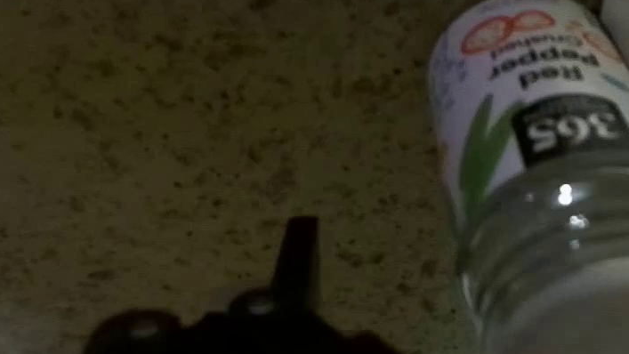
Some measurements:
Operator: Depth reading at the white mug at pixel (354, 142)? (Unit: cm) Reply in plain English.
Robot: I can't spot any white mug.
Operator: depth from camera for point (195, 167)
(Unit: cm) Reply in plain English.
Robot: I'd estimate 21.4 centimeters.
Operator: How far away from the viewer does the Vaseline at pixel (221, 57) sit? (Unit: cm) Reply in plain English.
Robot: I'd need a view that shows the Vaseline, and this one doesn't.
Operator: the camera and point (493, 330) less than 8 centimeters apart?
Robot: No
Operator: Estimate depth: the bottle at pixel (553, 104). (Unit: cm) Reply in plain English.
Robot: Its depth is about 12.2 centimeters.
